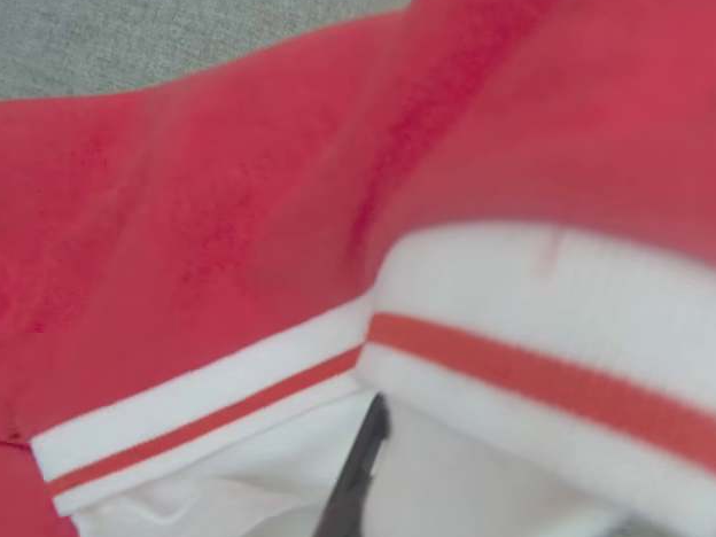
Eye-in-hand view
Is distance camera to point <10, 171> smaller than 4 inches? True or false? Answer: false
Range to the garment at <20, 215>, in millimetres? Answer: Somewhere near 168 millimetres.
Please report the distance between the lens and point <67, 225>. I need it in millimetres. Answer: 165 millimetres from the camera.
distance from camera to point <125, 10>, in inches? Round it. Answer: About 7 inches from the camera.
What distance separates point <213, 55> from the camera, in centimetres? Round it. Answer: Depth: 18 centimetres.
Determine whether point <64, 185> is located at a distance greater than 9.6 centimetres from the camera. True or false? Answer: true
